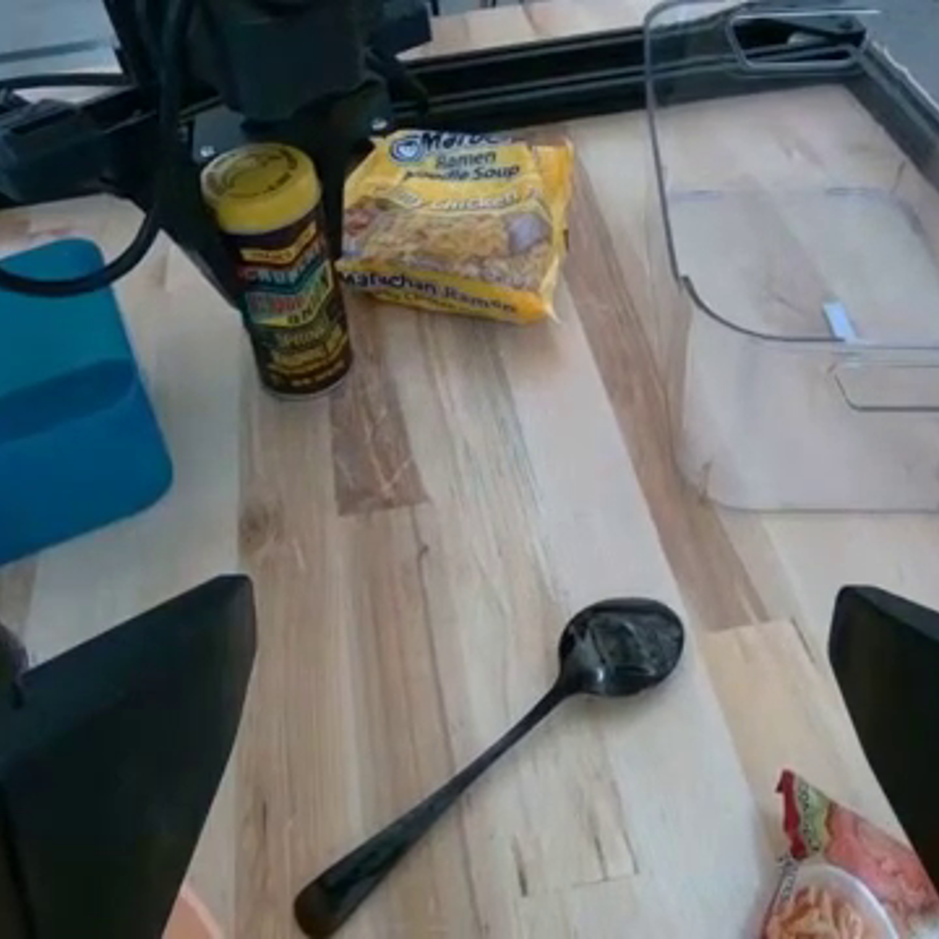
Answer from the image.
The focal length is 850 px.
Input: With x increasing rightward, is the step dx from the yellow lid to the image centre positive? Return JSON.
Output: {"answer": "yes"}
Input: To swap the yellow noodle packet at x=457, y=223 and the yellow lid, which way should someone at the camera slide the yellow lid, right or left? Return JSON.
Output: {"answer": "right"}
